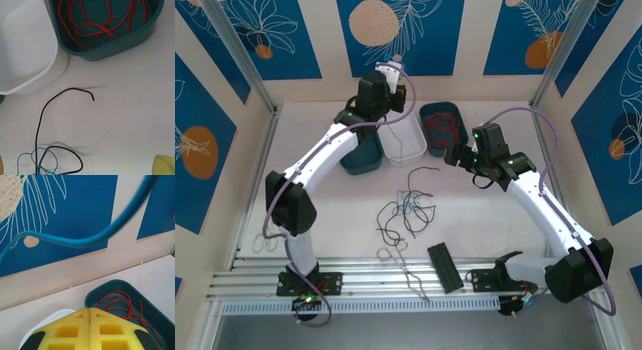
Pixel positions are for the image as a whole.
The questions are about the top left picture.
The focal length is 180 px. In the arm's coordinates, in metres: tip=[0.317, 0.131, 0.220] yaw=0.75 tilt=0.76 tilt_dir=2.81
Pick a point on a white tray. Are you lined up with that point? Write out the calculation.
White tray: pixel (14, 43)
Going straight down, the gripper lands at: (129, 143)
Error right in the image ≈ -0.253 m
Error up in the image ≈ 0.224 m
Image right, in the arm's axes = (cos(yaw), sin(yaw)) = (cos(0.75), sin(0.75)) = (0.732, 0.682)
Image up, in the arm's axes = (-sin(yaw), cos(yaw)) = (-0.682, 0.732)
Move = error right × image right + error up × image up = -0.253 × (0.732, 0.682) + 0.224 × (-0.682, 0.732) = (-0.338, -0.009) m
Target = tip + move = (0.317, 0.131) + (-0.338, -0.009) = (-0.021, 0.122) m
Length of the move = √((-0.338)² + (-0.009)²) = 0.338 m
Lined up (within 0.02 m)? 0.338 ≥ 0.02, so no
